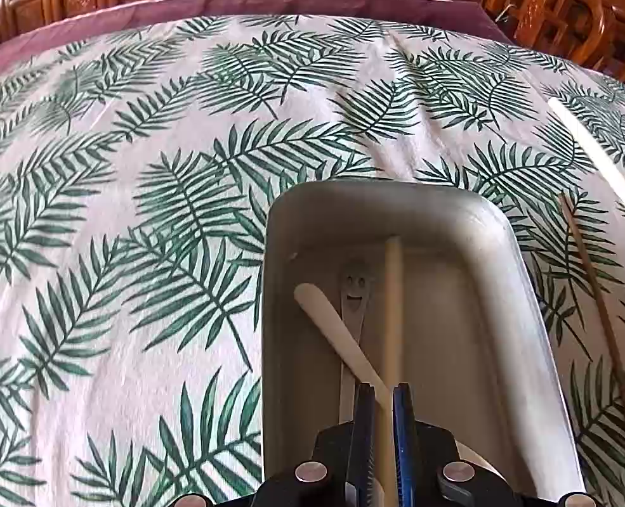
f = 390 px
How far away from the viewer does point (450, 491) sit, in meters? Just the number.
0.07
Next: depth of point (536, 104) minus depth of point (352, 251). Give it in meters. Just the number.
0.15
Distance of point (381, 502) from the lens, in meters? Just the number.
0.14
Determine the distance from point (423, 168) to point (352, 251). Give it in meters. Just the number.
0.11
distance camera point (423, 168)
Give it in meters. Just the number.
0.28
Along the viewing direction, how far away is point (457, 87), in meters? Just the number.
0.37
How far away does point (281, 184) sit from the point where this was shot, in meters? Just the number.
0.26
